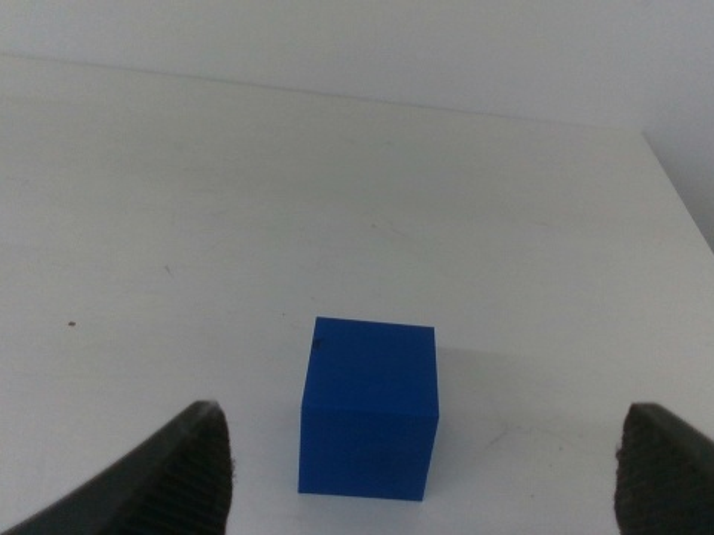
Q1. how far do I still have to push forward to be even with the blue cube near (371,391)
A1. about 4.5 in

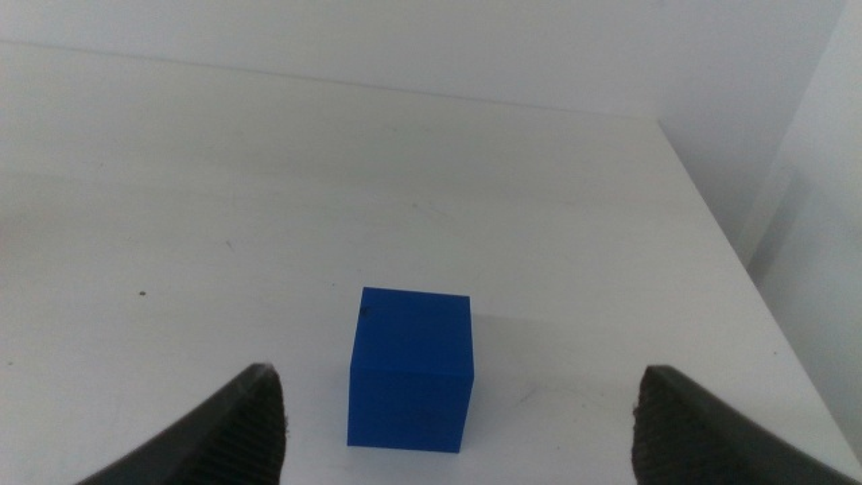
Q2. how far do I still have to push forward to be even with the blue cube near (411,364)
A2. about 4.3 in

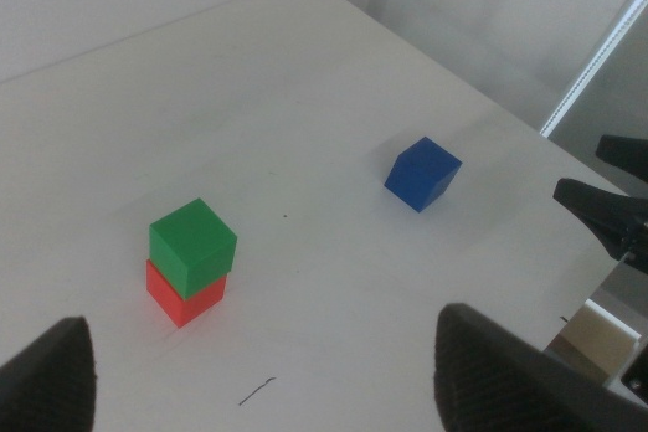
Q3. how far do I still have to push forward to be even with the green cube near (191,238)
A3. about 11.8 in

